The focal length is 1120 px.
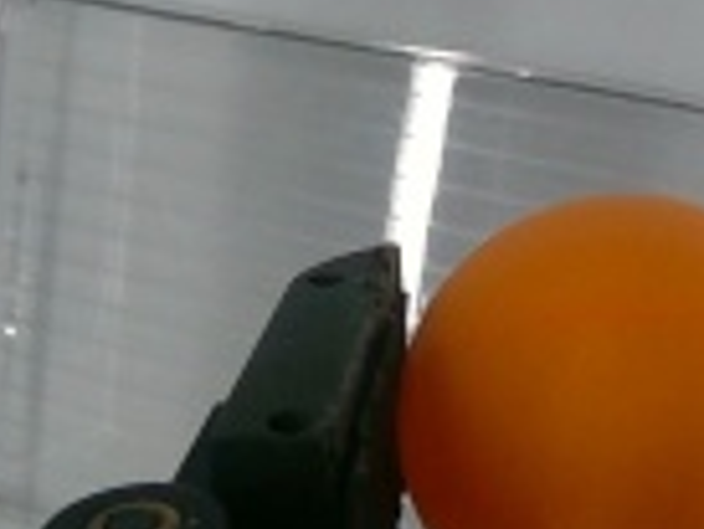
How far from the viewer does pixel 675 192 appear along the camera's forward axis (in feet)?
0.833

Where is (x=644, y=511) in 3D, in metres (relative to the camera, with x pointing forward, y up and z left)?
(0.074, -0.017, -0.020)

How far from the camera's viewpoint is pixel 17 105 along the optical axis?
32.9 cm

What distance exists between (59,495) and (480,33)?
0.611 ft

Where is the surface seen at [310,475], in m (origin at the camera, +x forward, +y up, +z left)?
(0.065, -0.012, 0.002)

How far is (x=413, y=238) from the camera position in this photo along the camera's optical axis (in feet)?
0.933

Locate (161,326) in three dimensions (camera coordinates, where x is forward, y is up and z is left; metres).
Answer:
(0.320, -0.017, 0.051)

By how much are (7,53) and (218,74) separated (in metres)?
0.066

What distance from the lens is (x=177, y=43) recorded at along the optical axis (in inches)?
11.98

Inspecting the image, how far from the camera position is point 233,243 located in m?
0.306

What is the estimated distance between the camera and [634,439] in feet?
0.243

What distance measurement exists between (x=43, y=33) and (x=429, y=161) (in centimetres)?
11.7

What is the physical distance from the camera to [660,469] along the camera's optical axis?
0.074 metres

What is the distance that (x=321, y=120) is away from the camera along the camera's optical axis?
29.0cm

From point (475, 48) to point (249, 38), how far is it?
2.42 inches

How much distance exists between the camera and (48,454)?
34.5 centimetres
